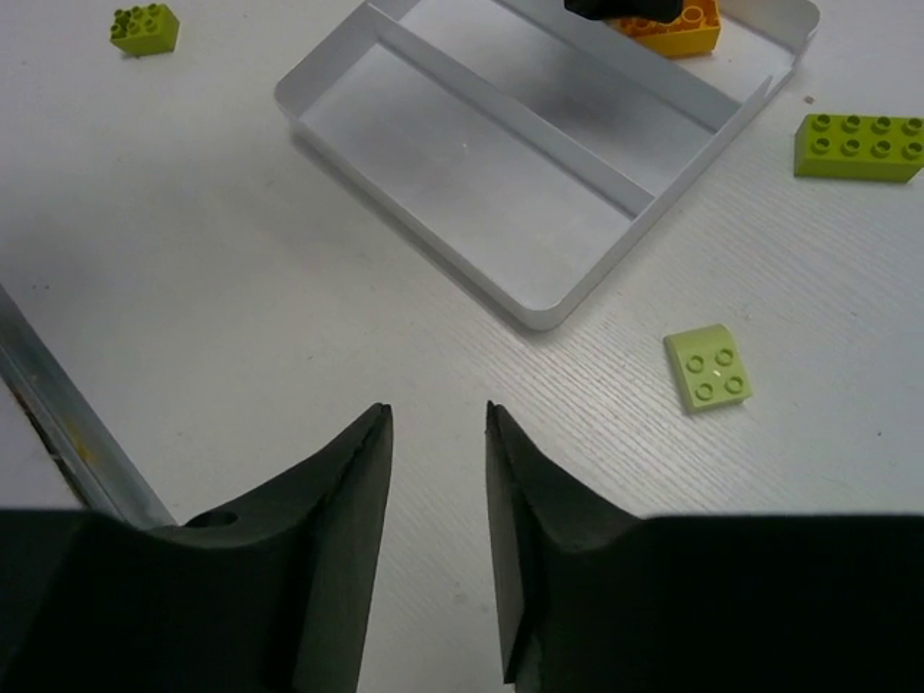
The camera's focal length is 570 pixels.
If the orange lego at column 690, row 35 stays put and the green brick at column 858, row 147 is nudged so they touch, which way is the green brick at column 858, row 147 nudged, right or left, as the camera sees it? left
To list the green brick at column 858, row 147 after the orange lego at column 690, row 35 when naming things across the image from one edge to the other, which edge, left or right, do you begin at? left
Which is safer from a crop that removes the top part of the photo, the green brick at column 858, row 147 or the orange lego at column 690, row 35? the green brick
